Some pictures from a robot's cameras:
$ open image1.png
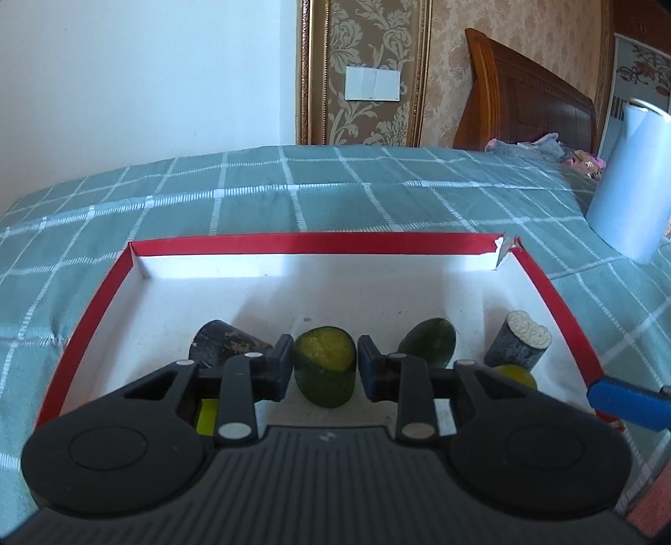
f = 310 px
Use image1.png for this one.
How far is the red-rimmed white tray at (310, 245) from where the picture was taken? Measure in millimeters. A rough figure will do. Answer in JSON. {"result_mm": 226}
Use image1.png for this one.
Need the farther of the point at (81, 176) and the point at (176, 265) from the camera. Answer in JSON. {"result": "point at (81, 176)"}
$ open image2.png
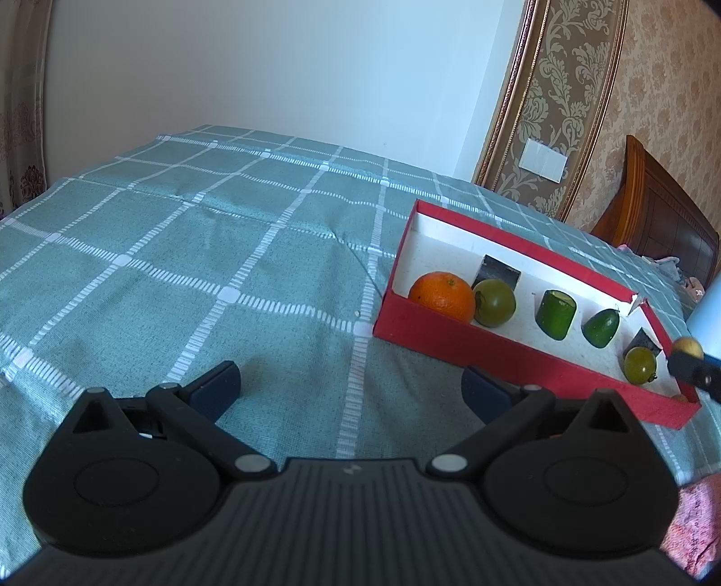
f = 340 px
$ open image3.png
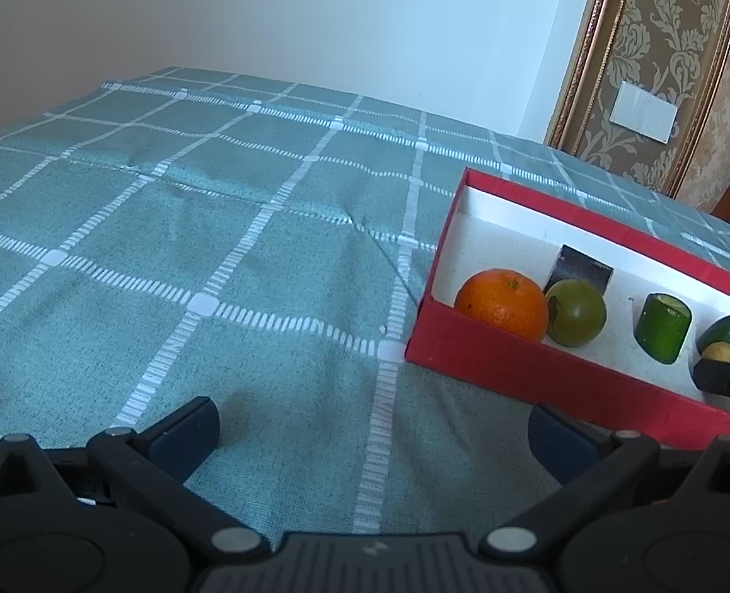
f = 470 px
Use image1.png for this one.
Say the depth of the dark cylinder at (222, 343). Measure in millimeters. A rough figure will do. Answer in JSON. {"result_mm": 142}
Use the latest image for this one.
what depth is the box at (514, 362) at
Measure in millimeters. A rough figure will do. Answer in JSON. {"result_mm": 181}
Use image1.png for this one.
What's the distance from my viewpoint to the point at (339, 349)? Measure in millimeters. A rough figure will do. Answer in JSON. {"result_mm": 131}
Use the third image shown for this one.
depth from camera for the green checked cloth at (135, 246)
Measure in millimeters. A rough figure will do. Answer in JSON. {"result_mm": 225}
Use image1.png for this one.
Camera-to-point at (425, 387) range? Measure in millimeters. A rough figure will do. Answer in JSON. {"result_mm": 79}
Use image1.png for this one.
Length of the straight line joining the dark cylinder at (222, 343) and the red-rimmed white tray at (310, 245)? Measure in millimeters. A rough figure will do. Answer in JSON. {"result_mm": 106}
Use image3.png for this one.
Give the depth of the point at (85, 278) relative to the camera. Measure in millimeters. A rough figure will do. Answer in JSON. {"result_mm": 196}
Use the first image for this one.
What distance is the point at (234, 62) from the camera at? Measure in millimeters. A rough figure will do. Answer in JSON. {"result_mm": 588}
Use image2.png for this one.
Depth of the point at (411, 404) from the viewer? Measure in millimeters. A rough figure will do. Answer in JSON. {"result_mm": 165}
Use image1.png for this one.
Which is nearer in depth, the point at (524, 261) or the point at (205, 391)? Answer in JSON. {"result": "point at (205, 391)"}
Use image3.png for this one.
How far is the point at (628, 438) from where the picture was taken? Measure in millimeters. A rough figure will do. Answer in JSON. {"result_mm": 89}
